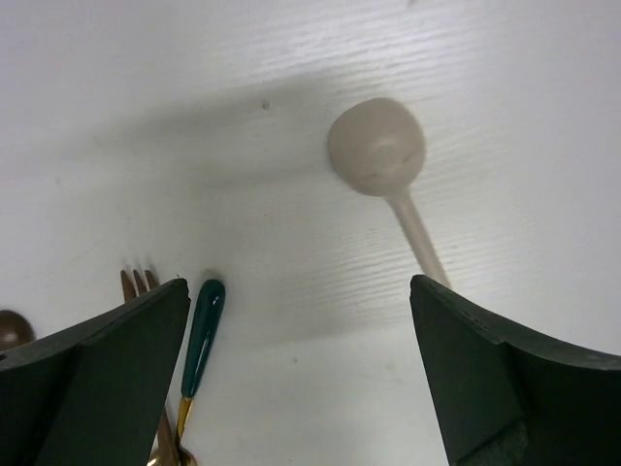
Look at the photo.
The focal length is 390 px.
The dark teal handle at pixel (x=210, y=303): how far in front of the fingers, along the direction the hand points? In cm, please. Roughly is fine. Roughly 3 centimetres
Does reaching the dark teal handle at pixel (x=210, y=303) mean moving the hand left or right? Left
